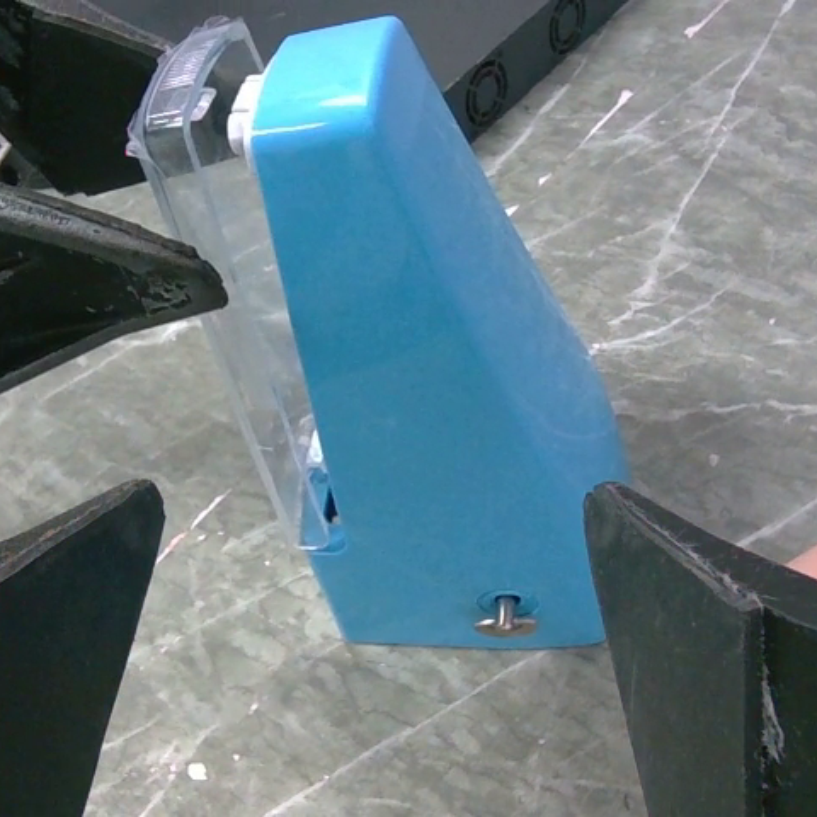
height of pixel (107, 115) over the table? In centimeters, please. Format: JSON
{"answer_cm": 18.4}
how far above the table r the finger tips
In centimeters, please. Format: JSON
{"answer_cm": 13.9}
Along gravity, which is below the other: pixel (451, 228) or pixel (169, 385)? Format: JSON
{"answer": "pixel (169, 385)"}
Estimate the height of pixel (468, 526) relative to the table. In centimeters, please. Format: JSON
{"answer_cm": 7.9}
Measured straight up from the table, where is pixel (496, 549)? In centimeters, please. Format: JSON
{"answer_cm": 6.7}
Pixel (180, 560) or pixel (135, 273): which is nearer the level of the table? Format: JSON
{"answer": "pixel (180, 560)"}
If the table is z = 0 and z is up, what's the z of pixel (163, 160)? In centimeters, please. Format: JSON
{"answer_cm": 19.6}
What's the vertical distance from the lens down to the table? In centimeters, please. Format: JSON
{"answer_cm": 26.5}
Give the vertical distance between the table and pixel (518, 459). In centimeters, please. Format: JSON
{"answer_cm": 10.4}
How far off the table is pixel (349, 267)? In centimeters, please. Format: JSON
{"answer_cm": 16.9}
